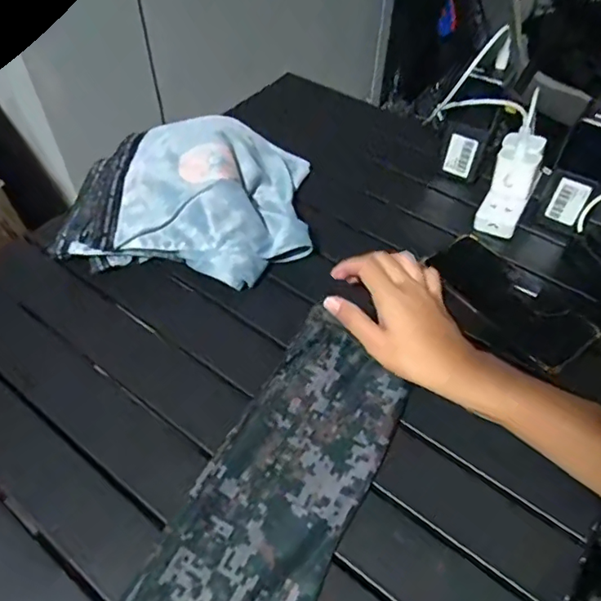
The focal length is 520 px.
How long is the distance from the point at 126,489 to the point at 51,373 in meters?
0.13

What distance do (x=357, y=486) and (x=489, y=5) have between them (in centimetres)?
100.3

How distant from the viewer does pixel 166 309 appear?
1.663 feet

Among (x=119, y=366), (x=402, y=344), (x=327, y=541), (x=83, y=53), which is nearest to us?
(x=327, y=541)

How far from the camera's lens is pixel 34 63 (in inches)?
25.90

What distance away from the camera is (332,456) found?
399mm

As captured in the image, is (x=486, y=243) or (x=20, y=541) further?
(x=486, y=243)

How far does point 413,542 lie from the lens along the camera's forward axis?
14.66 inches

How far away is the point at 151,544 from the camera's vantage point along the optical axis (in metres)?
0.37

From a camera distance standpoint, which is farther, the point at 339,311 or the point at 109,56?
the point at 109,56

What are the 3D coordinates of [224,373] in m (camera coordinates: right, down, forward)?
(-0.067, 0.064, 0.460)

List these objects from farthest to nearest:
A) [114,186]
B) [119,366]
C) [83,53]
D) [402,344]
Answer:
[83,53], [114,186], [119,366], [402,344]

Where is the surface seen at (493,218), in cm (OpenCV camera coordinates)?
(20.8, -8.8, 56.3)

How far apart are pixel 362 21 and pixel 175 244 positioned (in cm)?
92.1

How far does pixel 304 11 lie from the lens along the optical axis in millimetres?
1274

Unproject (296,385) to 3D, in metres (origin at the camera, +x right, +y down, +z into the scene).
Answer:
(-0.004, 0.071, 0.439)

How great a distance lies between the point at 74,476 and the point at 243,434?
0.13 metres

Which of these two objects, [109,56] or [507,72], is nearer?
[507,72]

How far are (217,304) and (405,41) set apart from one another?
0.90m

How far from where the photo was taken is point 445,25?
108.5cm

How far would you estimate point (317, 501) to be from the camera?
1.235 feet

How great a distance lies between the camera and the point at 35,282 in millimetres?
520

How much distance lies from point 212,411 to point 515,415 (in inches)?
9.22
